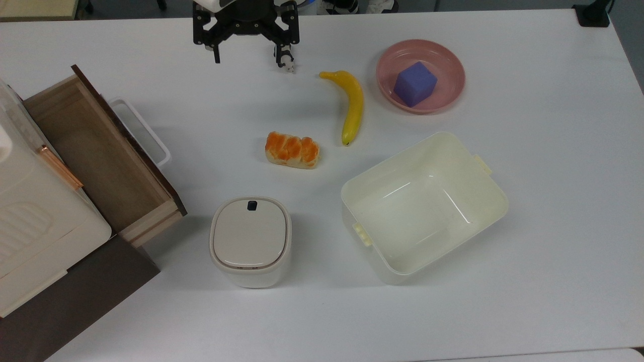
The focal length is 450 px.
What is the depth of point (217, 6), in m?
0.50
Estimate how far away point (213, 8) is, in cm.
49.4
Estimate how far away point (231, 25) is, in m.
0.61
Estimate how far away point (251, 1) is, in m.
0.55
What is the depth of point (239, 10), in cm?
55.8
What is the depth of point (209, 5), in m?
0.49
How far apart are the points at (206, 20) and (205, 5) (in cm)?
11.8
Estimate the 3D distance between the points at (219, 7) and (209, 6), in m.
0.01
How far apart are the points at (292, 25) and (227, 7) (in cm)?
10.1
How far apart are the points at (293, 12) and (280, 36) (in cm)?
5.6
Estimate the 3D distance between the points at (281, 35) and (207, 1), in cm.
18.5
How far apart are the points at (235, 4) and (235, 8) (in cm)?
0.6
